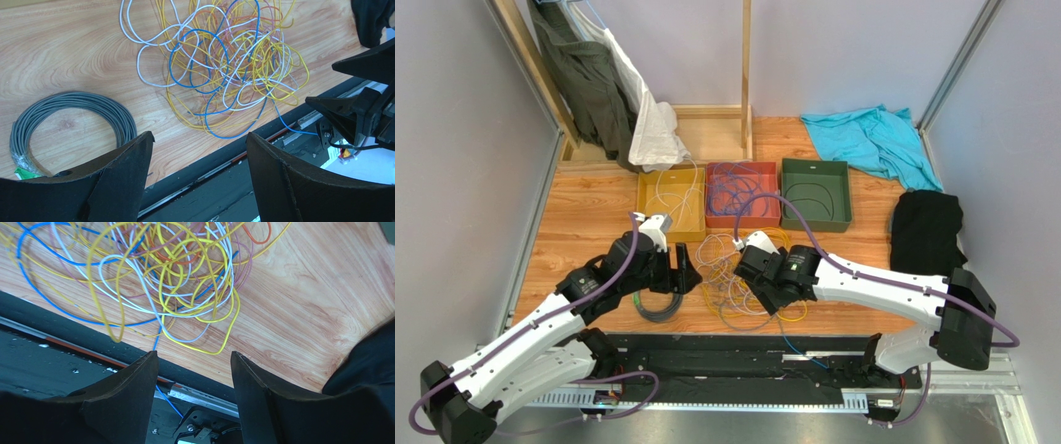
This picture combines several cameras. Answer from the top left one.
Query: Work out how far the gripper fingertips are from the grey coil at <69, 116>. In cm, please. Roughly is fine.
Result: Estimated at 16 centimetres.
